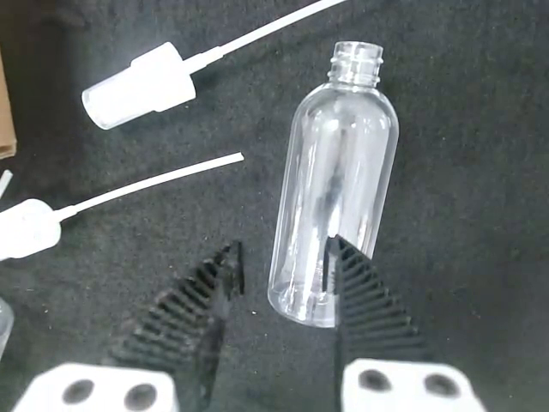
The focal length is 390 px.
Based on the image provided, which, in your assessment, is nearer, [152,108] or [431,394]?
[431,394]

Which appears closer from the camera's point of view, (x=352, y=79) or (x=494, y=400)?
(x=352, y=79)

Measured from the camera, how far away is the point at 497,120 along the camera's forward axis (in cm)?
17.6

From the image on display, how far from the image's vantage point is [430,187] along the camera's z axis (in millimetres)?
184

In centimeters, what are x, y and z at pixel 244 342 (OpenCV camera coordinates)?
(-1.3, 7.4, 20.5)

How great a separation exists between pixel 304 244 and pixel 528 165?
0.373 ft

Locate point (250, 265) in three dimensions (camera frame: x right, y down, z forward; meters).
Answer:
(-0.010, 0.032, 0.194)

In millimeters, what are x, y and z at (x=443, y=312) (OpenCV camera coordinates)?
(89, 57, 201)

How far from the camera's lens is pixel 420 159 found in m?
0.18

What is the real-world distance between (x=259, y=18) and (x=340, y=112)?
0.06 m

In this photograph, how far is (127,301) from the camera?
19.8 cm

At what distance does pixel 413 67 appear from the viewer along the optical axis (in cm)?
17.1

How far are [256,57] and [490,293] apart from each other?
0.16 metres

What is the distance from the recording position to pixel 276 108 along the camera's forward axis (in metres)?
0.17

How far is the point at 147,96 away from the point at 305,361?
154 millimetres

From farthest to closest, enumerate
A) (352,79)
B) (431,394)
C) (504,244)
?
(504,244)
(352,79)
(431,394)

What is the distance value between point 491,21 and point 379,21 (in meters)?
0.05

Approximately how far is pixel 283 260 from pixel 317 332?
0.06 m

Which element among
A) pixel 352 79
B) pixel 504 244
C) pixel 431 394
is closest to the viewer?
pixel 431 394

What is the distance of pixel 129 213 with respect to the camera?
0.19 metres

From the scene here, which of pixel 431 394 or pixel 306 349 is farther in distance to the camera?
pixel 306 349

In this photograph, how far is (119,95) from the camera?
6.19 inches

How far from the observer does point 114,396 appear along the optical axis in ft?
0.24
